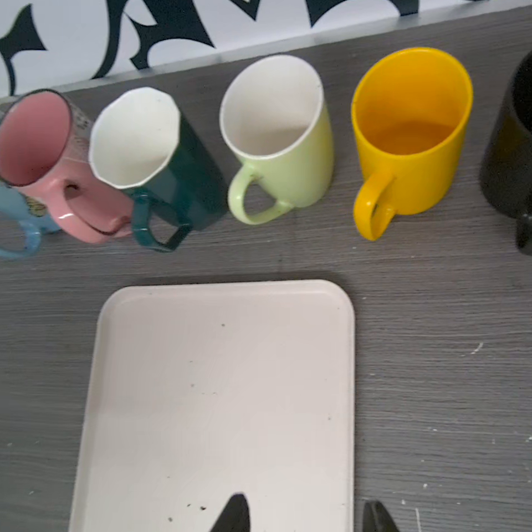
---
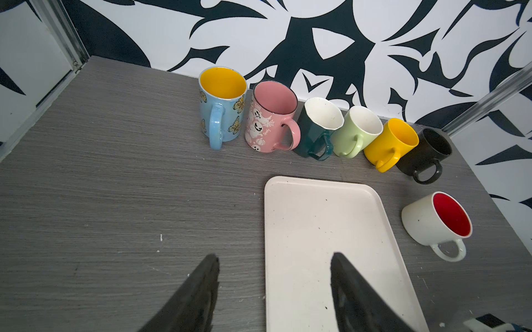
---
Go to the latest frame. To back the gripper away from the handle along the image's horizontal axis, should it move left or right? Left.
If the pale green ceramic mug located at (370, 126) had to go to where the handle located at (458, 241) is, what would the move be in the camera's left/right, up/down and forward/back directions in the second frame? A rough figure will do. 120 millimeters right / 216 millimeters down / 88 millimeters back.
